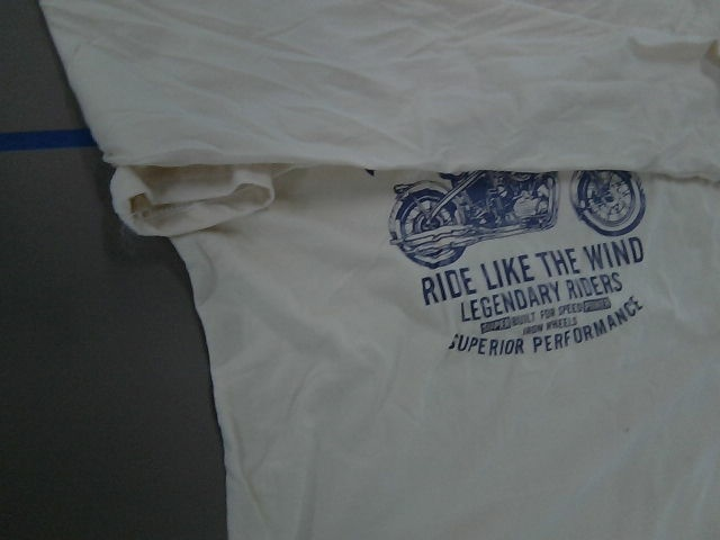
Find the depth of the spot at (602, 182).
34.0cm.

How far off is the spot at (646, 307) from the spot at (320, 75)?
approx 25.1cm

Taking depth into account, what's the distance between the spot at (484, 97) and the spot at (209, 149)?
About 17.2cm, straight-line.

Depth estimate for the spot at (700, 308), please.
Depth: 34.3cm.

Based on this photo, what's the distance between the spot at (602, 182) and the spot at (700, 308)?
Roughly 10.6cm in a straight line.

